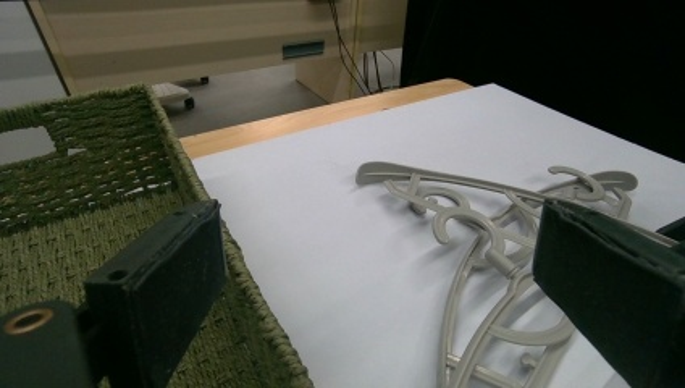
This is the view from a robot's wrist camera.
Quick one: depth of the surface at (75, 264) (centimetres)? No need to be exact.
Maybe 29 cm.
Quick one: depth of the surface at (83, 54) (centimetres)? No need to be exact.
Maybe 114 cm.
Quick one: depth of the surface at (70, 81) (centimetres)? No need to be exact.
Maybe 116 cm.
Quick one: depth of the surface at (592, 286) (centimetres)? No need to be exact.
Maybe 7 cm.
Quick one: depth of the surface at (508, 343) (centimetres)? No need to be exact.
Maybe 27 cm.
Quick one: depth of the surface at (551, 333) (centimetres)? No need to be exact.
Maybe 25 cm.
